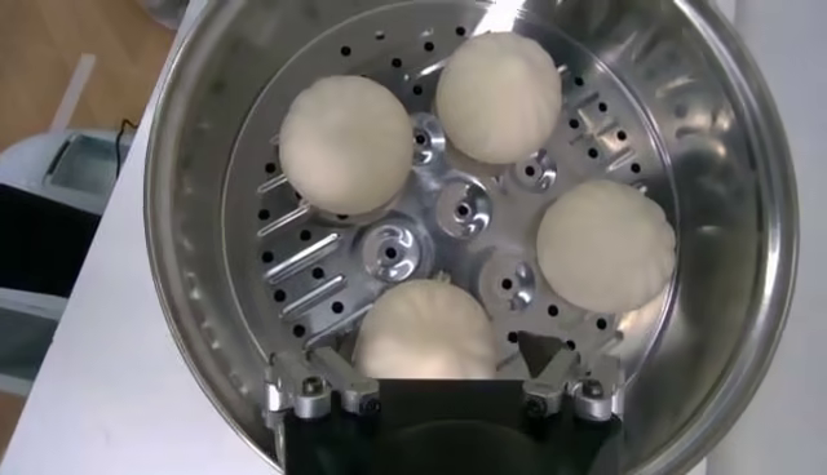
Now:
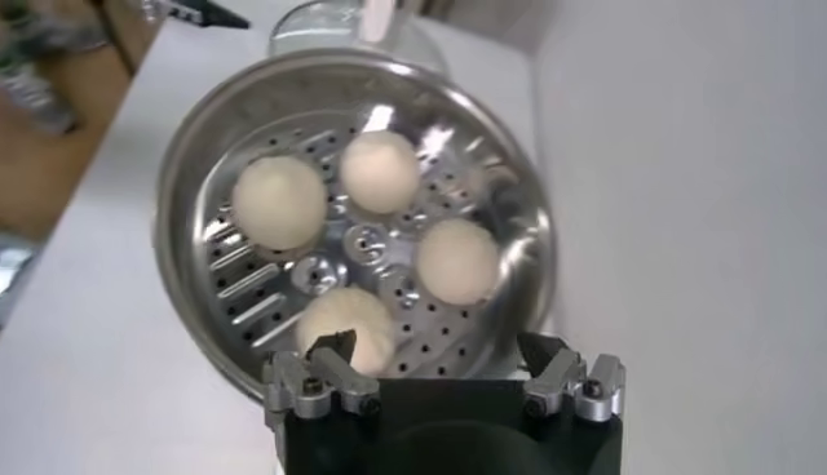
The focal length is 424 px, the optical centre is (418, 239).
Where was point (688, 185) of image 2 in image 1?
out of view
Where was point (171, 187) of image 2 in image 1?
[178, 131]
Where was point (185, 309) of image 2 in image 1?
[186, 325]
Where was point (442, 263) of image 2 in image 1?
[580, 257]
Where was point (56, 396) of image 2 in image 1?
[131, 337]
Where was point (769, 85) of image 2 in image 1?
out of view
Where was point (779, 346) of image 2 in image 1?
out of view
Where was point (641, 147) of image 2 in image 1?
out of view
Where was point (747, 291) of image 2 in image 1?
out of view
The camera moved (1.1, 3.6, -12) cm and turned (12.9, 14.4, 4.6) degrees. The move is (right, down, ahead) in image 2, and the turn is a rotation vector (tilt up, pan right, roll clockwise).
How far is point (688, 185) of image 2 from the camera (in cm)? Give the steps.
Same point in image 1: out of view, so can't triangulate
Estimated depth ~ 41.6 cm
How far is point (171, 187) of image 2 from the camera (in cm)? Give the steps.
Same point in image 1: (178, 131)
Lens distortion: small
Corrected for the turn = (178, 131) rotated by (-12.9, -14.4, -4.6) degrees = (15, 245)
Parallax in x = 15 - 171 = -156 px
Pixels from centre = 15 - 418 = -403 px
Depth = (focal length * move right - pixels from centre * move ahead) / parallax = (424 * 1.1 - (-403) * (-12)) / (-156) = (466.4 - 4836) / (-156) = -4369.6 / (-156) = 28.0 cm
